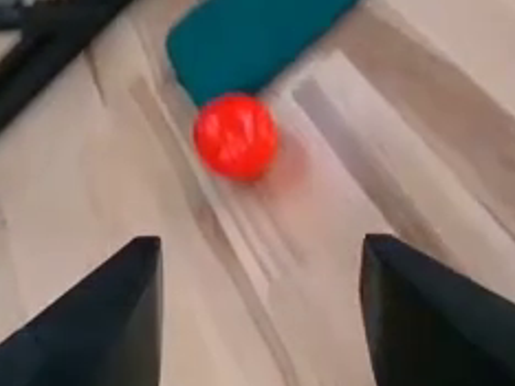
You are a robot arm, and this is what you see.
**Find the true width of the tomato.**
5.1 cm

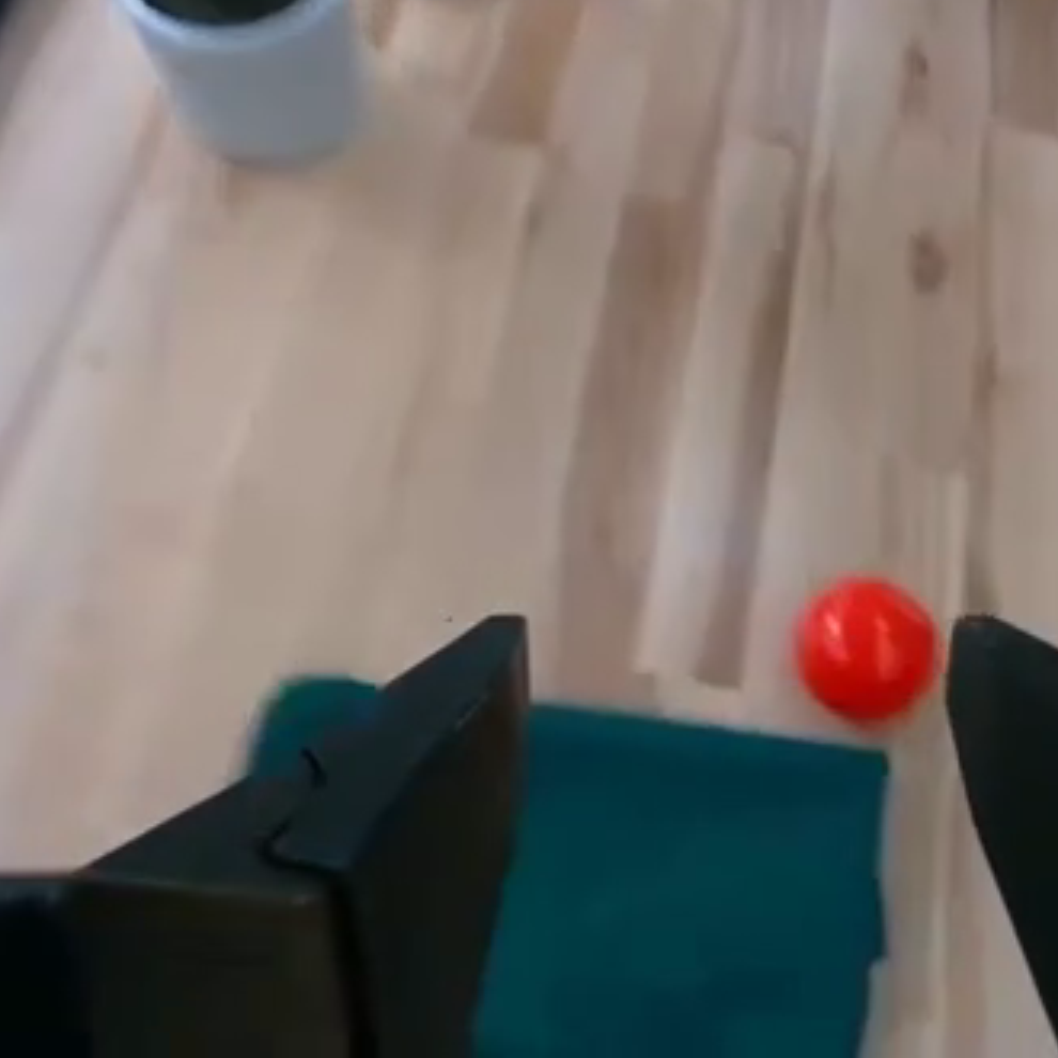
**Find the true width of the red ball.**
5.4 cm

